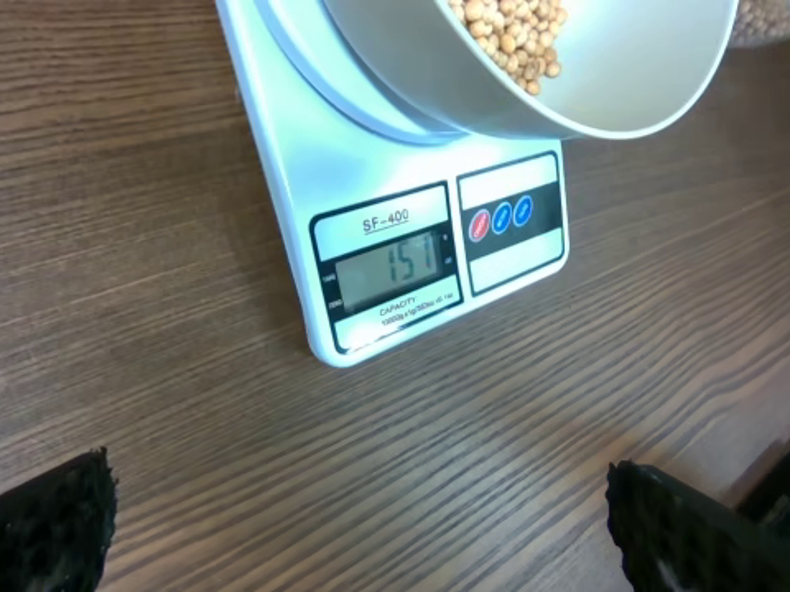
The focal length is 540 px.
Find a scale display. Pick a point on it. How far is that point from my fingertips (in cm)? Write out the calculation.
Where the fingertips would meet: pixel (370, 486), depth: about 9.5 cm
Scale display: pixel (397, 265), depth: about 21.6 cm
Ahead = object depth - fingertip depth = 21.6 - 9.5 = 12.1 cm
Right of the fingertips: about 1.0 cm
Down from the fingertips: about -4.7 cm
Straight-line distance = sqrt(ahead^2 + right^2 + down^2) = sqrt(12.1^2 + 1.0^2 + (-4.7)^2) = 13.0 cm
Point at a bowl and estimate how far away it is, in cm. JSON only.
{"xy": [639, 48], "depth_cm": 20.2}
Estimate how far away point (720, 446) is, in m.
0.40
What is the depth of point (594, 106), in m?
0.19
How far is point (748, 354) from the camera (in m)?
0.42
